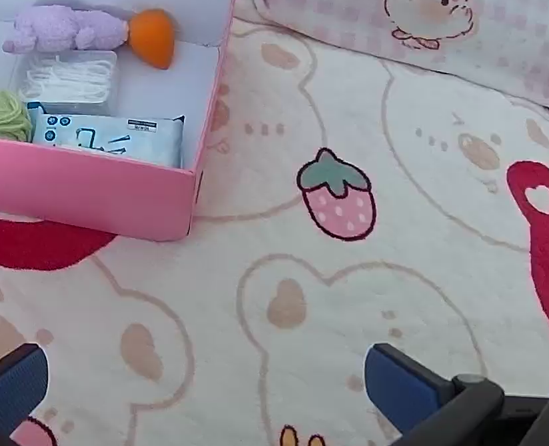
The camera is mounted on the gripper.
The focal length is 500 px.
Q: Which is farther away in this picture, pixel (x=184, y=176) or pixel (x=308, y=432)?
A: Pixel (x=308, y=432) lies farther out.
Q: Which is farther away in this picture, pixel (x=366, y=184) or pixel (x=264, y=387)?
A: Pixel (x=366, y=184) lies farther out.
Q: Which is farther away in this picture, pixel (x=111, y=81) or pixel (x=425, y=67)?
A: Pixel (x=425, y=67) lies farther out.
